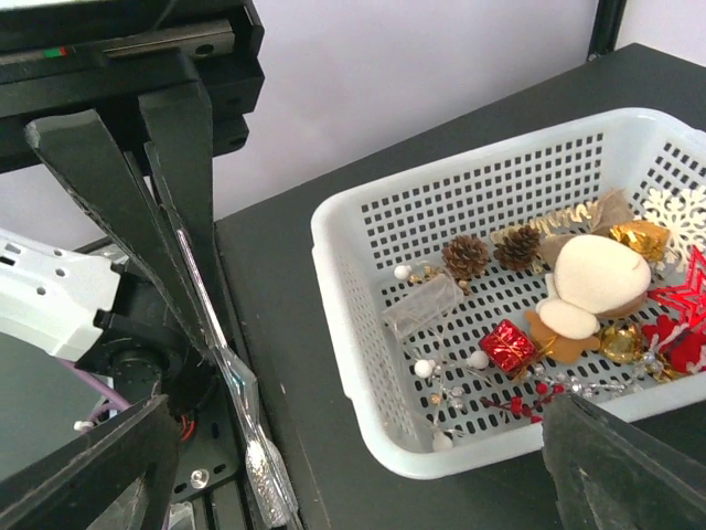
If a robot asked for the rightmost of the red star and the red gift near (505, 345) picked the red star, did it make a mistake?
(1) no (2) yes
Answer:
1
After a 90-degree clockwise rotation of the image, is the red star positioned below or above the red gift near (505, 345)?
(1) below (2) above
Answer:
1
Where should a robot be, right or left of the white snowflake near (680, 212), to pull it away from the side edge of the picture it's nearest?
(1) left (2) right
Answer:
1
